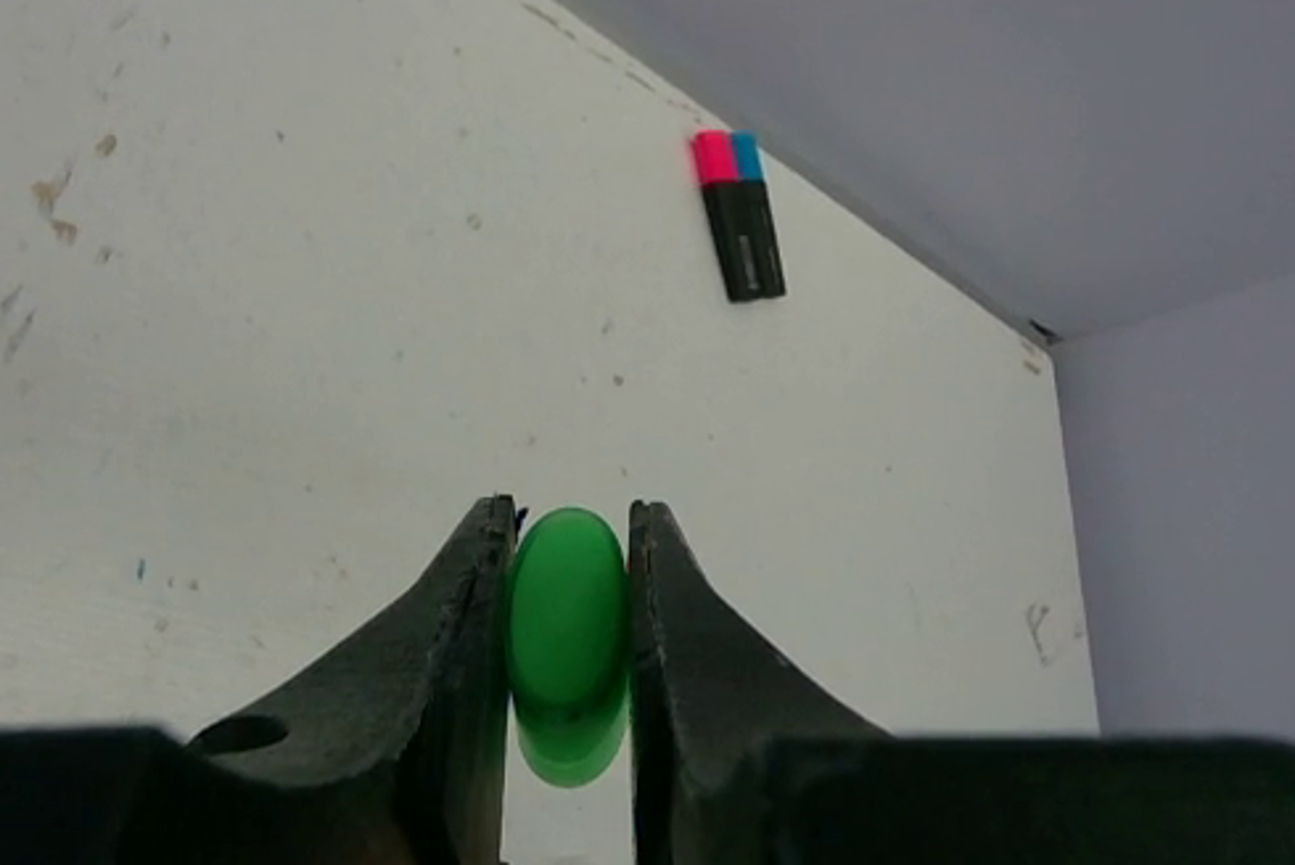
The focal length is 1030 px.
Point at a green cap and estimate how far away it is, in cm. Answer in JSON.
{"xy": [569, 620], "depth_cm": 12.6}
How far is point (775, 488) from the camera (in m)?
0.591
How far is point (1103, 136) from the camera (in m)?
0.716
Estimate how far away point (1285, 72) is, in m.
0.651
